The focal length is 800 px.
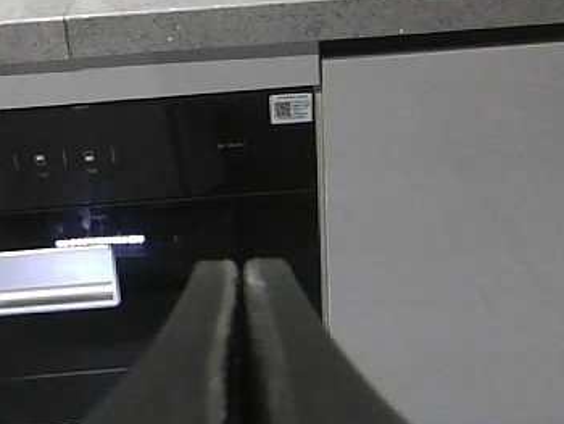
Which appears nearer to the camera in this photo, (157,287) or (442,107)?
(442,107)

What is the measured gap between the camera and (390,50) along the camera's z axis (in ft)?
2.436

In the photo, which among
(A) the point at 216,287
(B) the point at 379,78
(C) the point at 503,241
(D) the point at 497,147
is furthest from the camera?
(C) the point at 503,241

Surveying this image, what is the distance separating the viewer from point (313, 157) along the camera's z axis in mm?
797

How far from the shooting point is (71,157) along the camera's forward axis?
29.97 inches

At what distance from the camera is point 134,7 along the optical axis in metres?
0.696

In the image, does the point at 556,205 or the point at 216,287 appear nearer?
the point at 216,287

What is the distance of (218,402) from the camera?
0.079 meters

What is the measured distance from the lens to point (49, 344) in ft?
2.851

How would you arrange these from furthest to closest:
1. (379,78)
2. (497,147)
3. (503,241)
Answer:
1. (503,241)
2. (497,147)
3. (379,78)

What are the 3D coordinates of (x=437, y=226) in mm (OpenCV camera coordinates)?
(161, 14, 849)

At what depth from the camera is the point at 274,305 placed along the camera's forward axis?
0.084 metres

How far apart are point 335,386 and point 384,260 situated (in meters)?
0.790

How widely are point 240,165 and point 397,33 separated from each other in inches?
7.84

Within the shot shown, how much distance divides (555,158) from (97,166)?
0.456 m

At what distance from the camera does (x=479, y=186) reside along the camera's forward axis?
82.7cm

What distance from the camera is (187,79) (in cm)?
73.2

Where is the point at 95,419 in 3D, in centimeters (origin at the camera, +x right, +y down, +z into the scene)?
(-1.7, 1.9, 7.5)

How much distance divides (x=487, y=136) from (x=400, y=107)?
96 millimetres

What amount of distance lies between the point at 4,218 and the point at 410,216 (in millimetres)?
409

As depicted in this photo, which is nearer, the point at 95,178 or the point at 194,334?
the point at 194,334

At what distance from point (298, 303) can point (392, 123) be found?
69.4 cm

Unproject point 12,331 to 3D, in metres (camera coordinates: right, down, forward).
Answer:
(-0.285, 0.125, 0.856)
